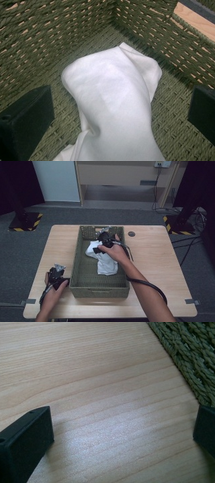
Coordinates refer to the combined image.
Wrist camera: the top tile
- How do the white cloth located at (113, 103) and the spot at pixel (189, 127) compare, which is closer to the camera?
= white cloth located at (113, 103)
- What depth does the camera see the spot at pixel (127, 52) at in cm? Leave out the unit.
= 18.1
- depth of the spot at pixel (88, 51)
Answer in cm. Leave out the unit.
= 22.5
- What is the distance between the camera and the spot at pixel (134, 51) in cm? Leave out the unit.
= 21.0
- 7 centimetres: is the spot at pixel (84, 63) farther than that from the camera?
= Yes.
